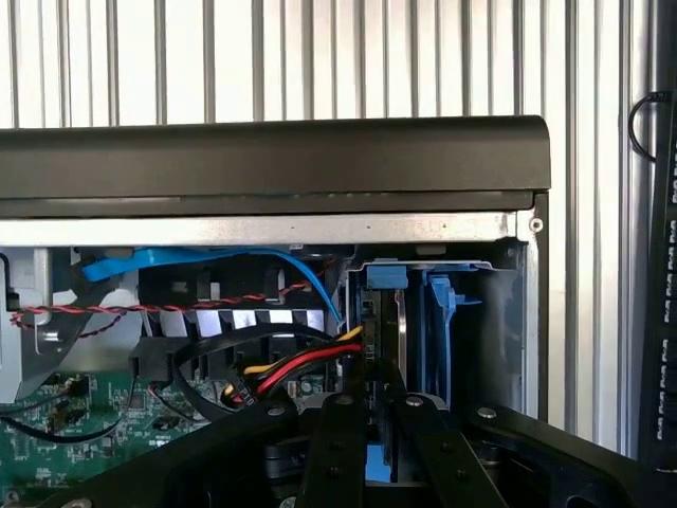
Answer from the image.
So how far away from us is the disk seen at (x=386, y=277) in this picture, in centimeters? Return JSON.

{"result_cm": 16.8}

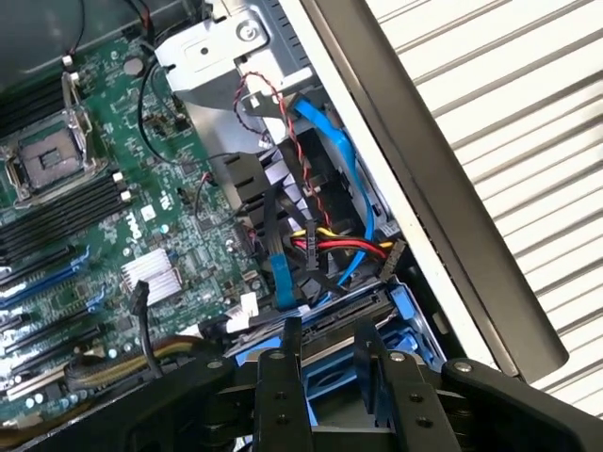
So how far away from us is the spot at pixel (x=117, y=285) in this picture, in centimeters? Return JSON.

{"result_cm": 35.5}

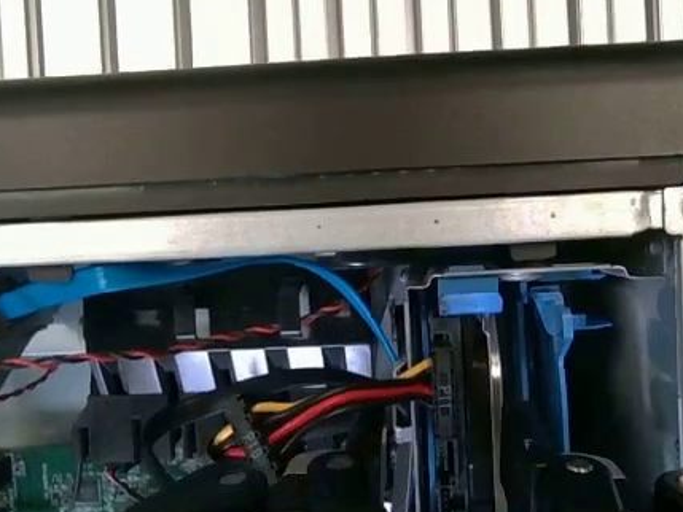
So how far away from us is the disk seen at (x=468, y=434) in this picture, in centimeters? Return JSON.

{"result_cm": 17.1}

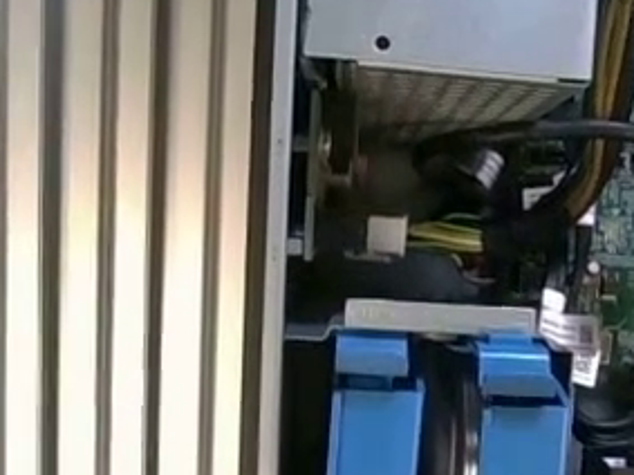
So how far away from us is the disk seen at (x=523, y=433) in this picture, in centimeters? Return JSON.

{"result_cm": 20.0}

